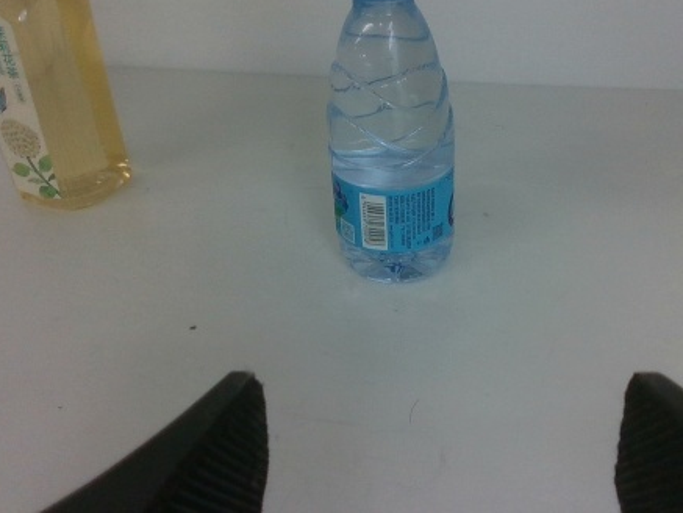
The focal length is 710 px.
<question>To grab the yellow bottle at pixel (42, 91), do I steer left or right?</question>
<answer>Left</answer>
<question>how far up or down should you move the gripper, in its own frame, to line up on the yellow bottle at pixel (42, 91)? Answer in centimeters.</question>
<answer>0.4 cm up</answer>
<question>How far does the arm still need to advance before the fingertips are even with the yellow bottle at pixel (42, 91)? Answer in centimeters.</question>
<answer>31.5 cm</answer>
